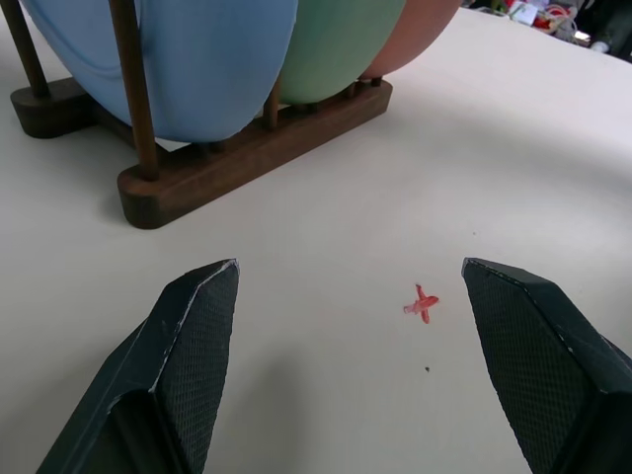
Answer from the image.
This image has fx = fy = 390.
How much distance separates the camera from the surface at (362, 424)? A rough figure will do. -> It's roughly 12 cm from the lens.
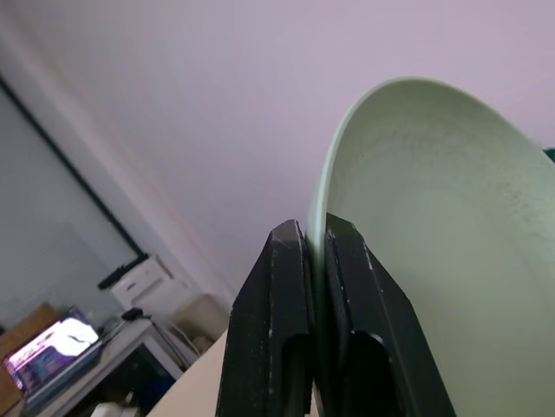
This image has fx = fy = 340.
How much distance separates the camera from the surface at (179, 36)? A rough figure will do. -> It's roughly 87 cm from the lens.
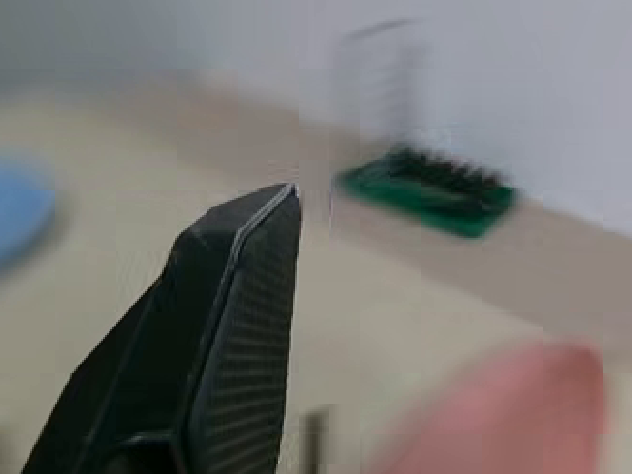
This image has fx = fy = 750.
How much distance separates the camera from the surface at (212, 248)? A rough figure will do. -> It's roughly 8 cm from the lens.
